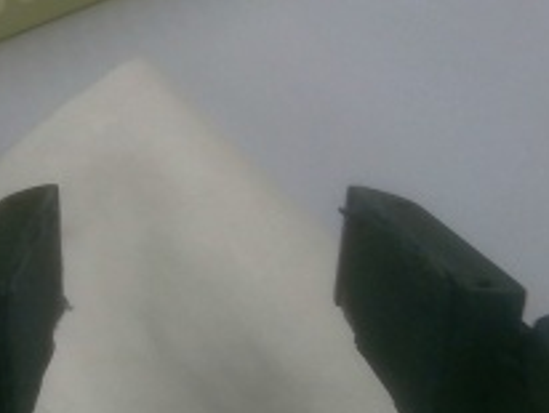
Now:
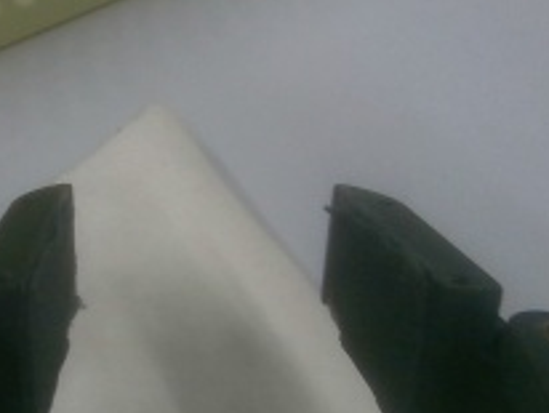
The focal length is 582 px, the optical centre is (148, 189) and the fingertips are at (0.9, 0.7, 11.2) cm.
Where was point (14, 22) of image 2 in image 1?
[16, 16]
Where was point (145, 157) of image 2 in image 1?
[131, 117]
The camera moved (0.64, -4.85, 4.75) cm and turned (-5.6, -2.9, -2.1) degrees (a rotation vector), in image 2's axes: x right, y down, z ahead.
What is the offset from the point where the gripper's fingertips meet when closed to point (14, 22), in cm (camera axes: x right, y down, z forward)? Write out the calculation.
Match in image 1: (16, 16)
Lens distortion: small
Without the rotation = (16, 16) rotated by (5.6, 2.9, 2.1) degrees = (50, -50)
Shift in y = -50 - 22 = -72 px
Pixels from centre = -50 - 189 = -239 px
Depth = (focal length * move down - pixels from centre * move ahead) / shift = (582 * (-4.85) - (-239) * 4.75) / (-72) = (-2822.7 - (-1135.25)) / (-72) = -1687.45 / (-72) = 23.4 cm
Right of the camera = (x - centre x) * depth / focal length = (14 - 148) * 23.4 / 582 = -5.4 cm
Down from the camera = (y - centre y) * depth / focal length = (22 - 189) * 23.4 / 582 = -6.7 cm
From the fingertips = (right, down, depth) - fingertips = (-5.4, -6.7, 23.4) - (0.9, 0.7, 11.2) = (-6.3, -7.4, 12.2) cm
Between the fingers? no
